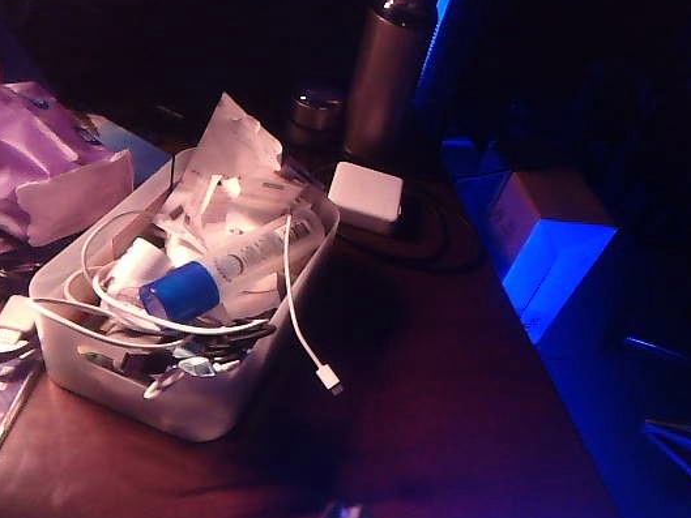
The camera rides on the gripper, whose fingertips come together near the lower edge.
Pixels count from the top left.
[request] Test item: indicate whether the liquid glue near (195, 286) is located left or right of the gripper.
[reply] Left.
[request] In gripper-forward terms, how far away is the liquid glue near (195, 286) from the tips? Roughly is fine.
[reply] 29 cm.
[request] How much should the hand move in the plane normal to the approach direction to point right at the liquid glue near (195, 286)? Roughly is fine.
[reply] Left 14 cm, down 13 cm.
